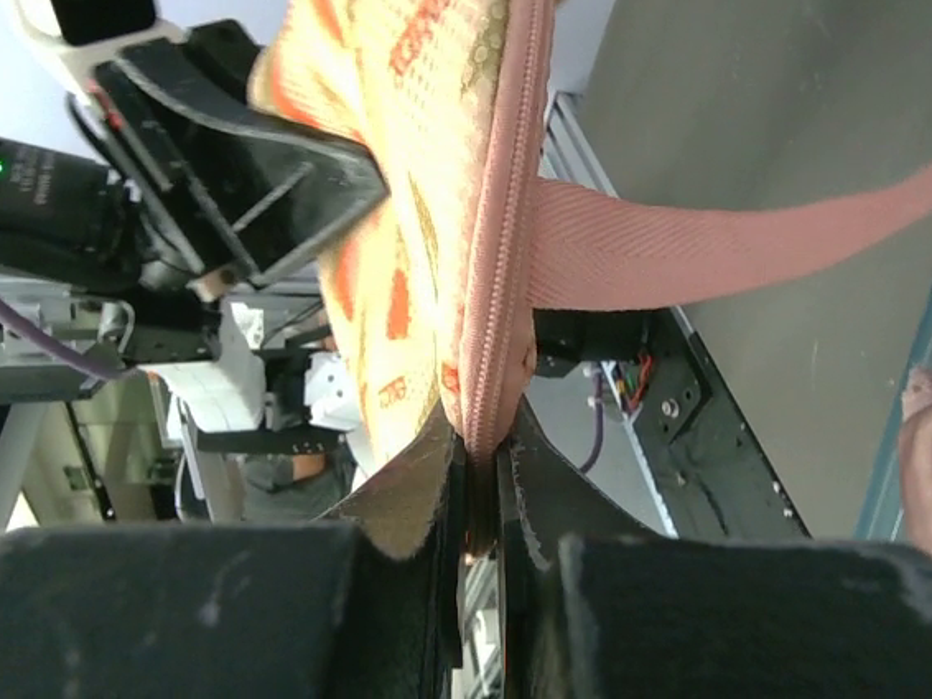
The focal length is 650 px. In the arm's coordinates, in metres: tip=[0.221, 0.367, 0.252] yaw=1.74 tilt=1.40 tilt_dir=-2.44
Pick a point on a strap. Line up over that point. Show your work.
Strap: pixel (735, 246)
Spot straight below the gripper: (914, 398)
Offset right in the image ≈ 0.044 m (measured parallel to the ground, though from here the point appears left of the landing spot)
Offset up in the image ≈ 0.028 m
Image right, in the arm's axes = (cos(yaw), sin(yaw)) = (cos(1.74), sin(1.74)) = (-0.168, 0.986)
Image up, in the arm's axes = (-sin(yaw), cos(yaw)) = (-0.986, -0.168)
Move = offset right × image right + offset up × image up = 0.044 × (-0.168, 0.986) + 0.028 × (-0.986, -0.168) = (-0.035, 0.039) m
Target = tip + move = (0.221, 0.367) + (-0.035, 0.039) = (0.186, 0.406) m
Length of the move = √((-0.035)² + 0.039²) = 0.052 m
Lined up before the move (within 0.02 m)? 0.052 ≥ 0.02, so no
